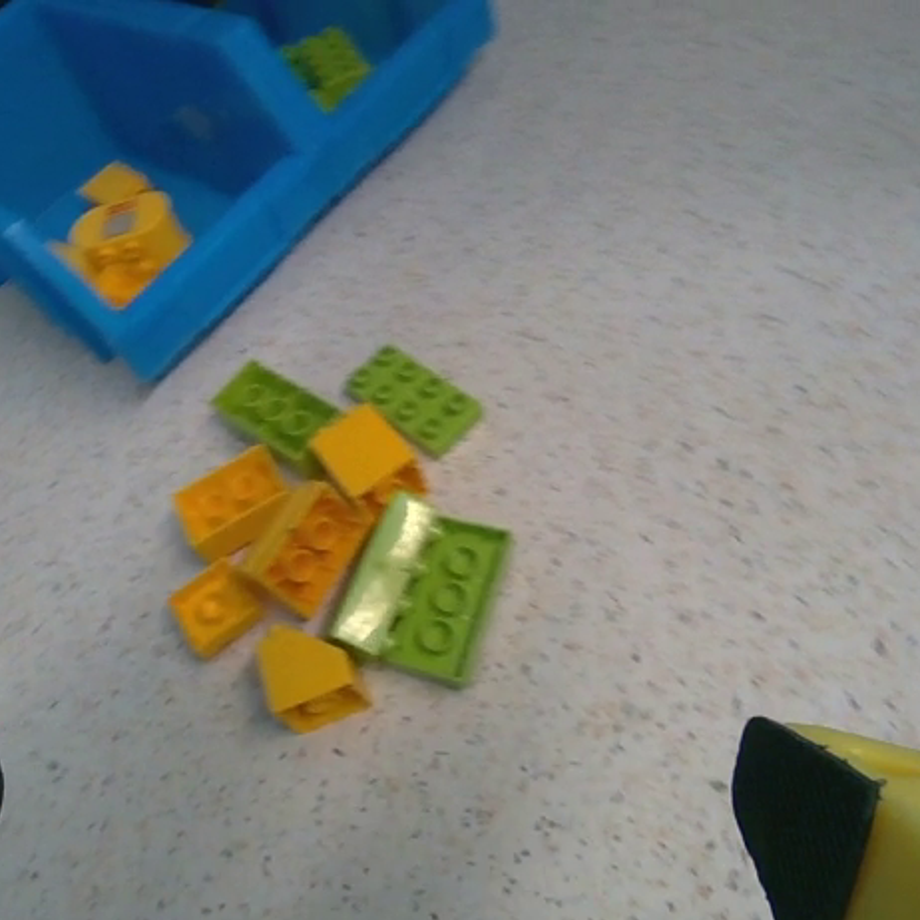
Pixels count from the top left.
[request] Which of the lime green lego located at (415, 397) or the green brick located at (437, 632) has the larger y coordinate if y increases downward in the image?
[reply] the green brick
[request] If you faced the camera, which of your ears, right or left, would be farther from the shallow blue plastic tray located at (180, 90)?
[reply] left
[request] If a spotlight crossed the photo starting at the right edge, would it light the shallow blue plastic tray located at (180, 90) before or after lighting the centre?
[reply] after
